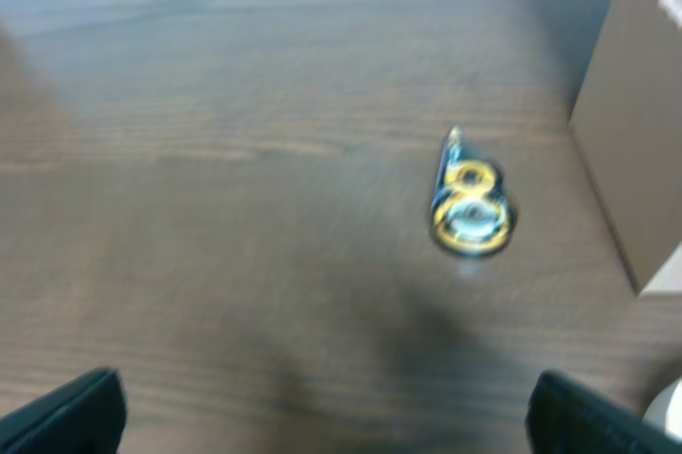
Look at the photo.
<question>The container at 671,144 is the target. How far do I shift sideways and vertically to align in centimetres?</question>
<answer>Right by 14.4 cm / up by 2.8 cm.</answer>
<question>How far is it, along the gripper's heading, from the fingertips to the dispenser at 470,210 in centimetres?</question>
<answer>15.7 cm.</answer>
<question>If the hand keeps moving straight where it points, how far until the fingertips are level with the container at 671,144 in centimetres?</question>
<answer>10.8 cm.</answer>
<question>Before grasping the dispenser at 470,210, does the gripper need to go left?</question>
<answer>No.</answer>
